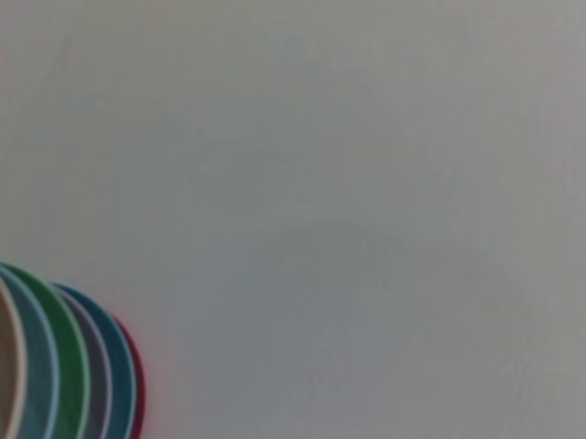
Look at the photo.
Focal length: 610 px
The depth of the spot at pixel x=62, y=332 is 15 inches.
When the spot at pixel x=18, y=57 and the spot at pixel x=547, y=280 are compared by distance to the camera, the closer is the spot at pixel x=547, y=280.
The image puts the spot at pixel x=519, y=241 at a depth of 19 inches.
Taking depth into account, the spot at pixel x=519, y=241 and the spot at pixel x=562, y=96 are 5 inches apart.
